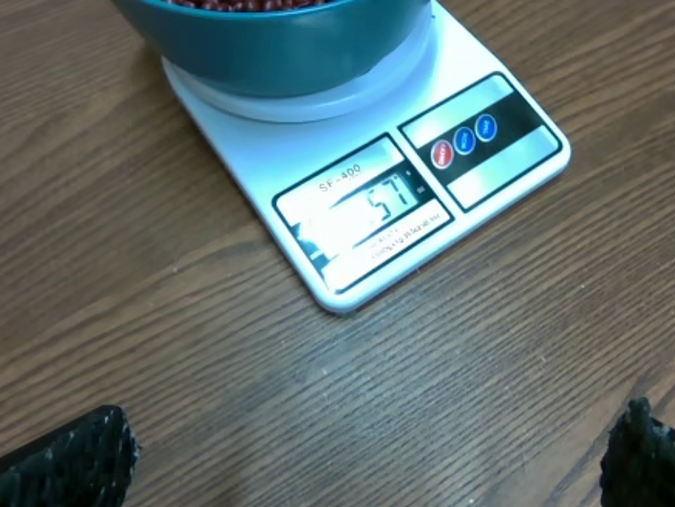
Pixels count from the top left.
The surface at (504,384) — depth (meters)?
0.216 m

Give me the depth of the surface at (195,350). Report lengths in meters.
0.230 m

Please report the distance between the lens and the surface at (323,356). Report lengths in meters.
0.226 m

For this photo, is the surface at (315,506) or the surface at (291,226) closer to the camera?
The surface at (315,506)

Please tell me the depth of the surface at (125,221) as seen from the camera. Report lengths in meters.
0.259 m

